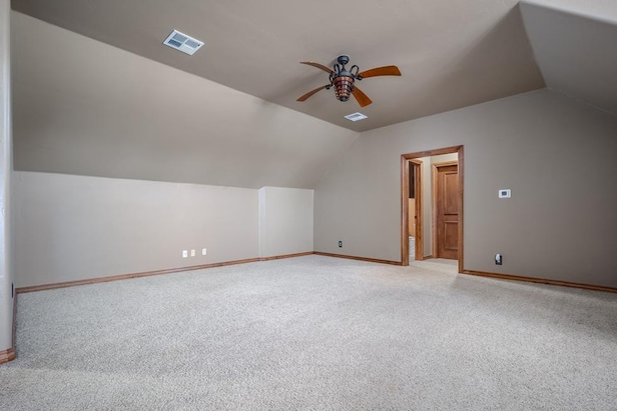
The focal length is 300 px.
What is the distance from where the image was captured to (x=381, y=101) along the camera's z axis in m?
4.52

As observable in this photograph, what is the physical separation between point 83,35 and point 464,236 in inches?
216

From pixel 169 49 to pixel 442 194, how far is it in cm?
589

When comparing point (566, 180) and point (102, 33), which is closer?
point (102, 33)

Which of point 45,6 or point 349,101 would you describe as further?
point 349,101

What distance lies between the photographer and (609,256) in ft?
12.0

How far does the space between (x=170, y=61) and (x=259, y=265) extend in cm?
363

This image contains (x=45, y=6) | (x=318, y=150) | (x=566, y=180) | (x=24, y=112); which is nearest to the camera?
(x=45, y=6)

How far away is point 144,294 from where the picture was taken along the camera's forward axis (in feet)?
11.9

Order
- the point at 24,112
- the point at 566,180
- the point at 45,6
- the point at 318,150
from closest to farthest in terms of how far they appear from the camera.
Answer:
the point at 45,6
the point at 24,112
the point at 566,180
the point at 318,150

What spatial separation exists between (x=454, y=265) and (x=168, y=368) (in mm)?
5316

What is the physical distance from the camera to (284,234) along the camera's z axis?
21.9ft

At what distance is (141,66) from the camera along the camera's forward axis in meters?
3.36

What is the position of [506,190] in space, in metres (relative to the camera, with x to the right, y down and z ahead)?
(2.97, -0.22, 4.43)

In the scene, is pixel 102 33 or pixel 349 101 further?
pixel 349 101

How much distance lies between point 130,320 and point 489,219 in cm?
487

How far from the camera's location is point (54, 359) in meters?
2.01

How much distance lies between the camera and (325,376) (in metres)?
1.77

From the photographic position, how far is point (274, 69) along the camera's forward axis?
3559mm

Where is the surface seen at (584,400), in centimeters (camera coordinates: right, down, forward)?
(144, 102, 154)

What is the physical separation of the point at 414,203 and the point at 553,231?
2.83 metres

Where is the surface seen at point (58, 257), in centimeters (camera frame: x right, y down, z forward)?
(-333, 70, 401)

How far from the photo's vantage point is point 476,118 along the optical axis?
4.74 meters
